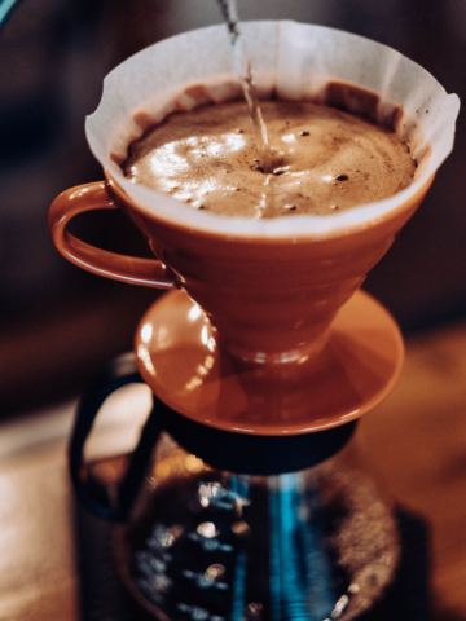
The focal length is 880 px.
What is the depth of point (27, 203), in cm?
43.9
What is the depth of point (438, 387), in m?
0.433
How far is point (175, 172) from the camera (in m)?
0.271
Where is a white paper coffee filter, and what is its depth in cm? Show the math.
Position in the image: (285, 75)
Edge pixels: (88, 117), (458, 104)
Apparent size = sqrt((458 - 88)^2 + (117 - 104)^2) = 370 px
Physical size ≈ 12.0 cm
Depth = focal length * physical size / apparent size = 880 * 12.0 / 370 = 28.5 cm
